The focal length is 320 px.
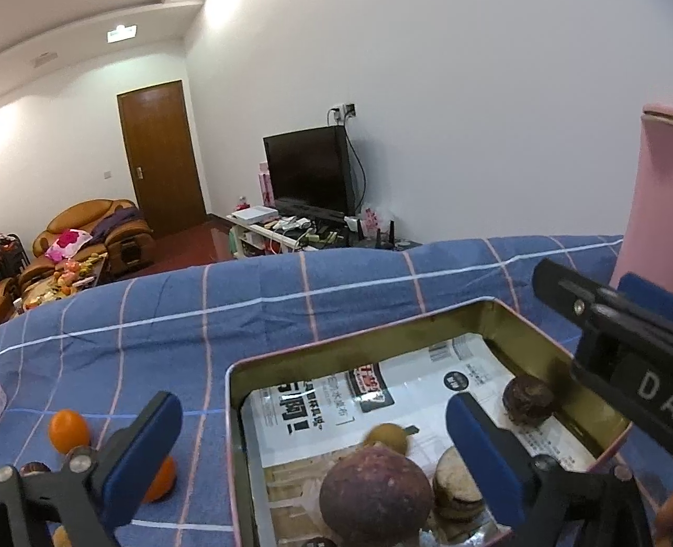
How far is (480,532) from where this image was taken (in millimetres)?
108

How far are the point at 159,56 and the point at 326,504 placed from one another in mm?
4832

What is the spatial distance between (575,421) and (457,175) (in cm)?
115.1

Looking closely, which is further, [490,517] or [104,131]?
[104,131]

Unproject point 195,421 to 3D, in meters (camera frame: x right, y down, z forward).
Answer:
(-0.099, 0.104, 0.194)

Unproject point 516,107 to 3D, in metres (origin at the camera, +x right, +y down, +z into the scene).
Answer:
(0.607, -0.569, 0.847)

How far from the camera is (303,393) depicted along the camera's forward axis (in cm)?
20.5

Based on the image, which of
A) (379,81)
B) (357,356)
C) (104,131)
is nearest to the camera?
(357,356)

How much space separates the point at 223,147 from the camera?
10.055 ft

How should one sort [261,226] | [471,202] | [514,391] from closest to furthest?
[514,391], [471,202], [261,226]

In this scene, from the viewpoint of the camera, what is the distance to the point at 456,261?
27.3cm

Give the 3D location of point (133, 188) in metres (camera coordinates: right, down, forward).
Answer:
(-2.553, -1.161, 3.410)

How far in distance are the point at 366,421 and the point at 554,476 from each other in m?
0.148

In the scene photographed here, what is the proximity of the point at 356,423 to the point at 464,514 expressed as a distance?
0.094 meters

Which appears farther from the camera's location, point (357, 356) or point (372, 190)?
point (372, 190)

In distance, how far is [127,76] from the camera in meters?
2.903

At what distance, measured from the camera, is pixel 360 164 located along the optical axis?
1.490 meters

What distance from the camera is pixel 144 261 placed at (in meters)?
2.793

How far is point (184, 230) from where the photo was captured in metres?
4.000

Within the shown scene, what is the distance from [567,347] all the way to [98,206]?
4.071 metres

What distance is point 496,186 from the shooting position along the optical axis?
1027mm

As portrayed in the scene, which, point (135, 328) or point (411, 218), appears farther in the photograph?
point (411, 218)

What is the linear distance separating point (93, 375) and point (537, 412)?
35.7 centimetres
